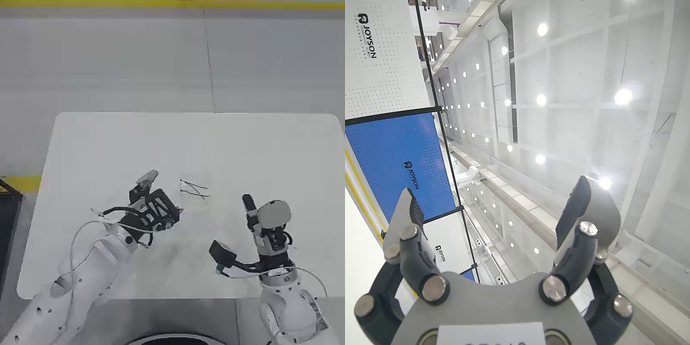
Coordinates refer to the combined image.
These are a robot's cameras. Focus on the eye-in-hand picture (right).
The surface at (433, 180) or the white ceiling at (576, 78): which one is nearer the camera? surface at (433, 180)
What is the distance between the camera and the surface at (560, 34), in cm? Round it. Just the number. 419
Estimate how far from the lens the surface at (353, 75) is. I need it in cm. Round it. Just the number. 112
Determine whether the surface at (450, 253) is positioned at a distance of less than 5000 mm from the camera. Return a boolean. True
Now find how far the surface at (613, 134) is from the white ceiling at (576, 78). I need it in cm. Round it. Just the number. 171
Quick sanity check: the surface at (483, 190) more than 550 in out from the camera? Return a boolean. False
